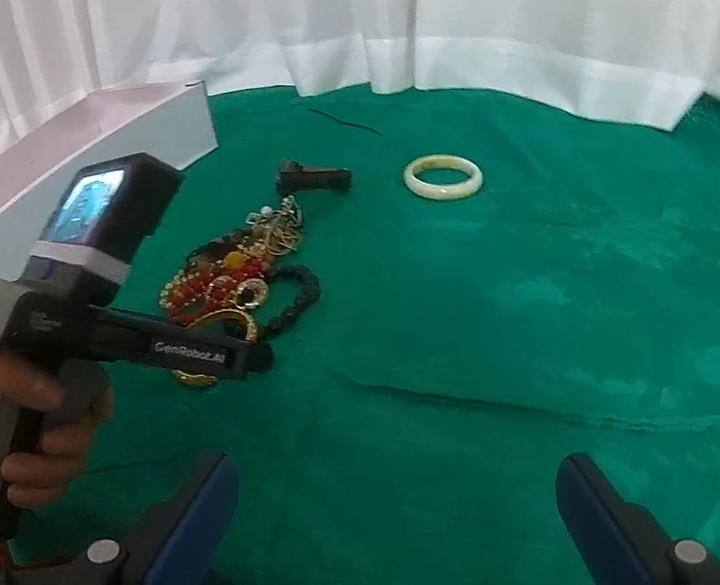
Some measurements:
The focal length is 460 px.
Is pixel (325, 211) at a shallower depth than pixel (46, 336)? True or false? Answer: False
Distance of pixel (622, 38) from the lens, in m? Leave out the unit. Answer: 0.497
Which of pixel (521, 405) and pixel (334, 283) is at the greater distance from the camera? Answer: pixel (334, 283)
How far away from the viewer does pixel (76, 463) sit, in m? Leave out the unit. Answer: 0.202
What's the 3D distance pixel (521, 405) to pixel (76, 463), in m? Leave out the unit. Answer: 0.265
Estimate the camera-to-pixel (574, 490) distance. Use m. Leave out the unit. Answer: 0.092
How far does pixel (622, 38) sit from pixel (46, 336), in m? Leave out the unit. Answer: 0.710
